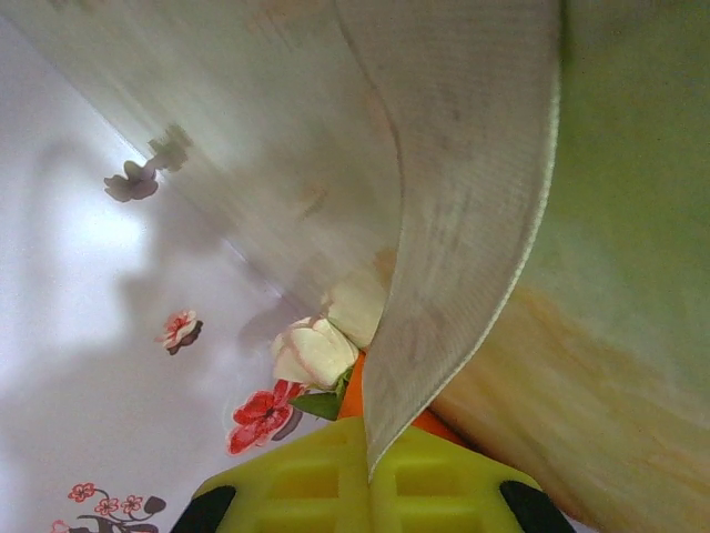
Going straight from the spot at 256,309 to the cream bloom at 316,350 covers 17.7 cm.
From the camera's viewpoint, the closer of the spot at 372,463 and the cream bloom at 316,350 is the spot at 372,463.
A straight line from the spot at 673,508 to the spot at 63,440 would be 45.3 cm long.
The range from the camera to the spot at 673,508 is 10.9 cm.
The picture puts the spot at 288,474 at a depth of 7.1 cm.
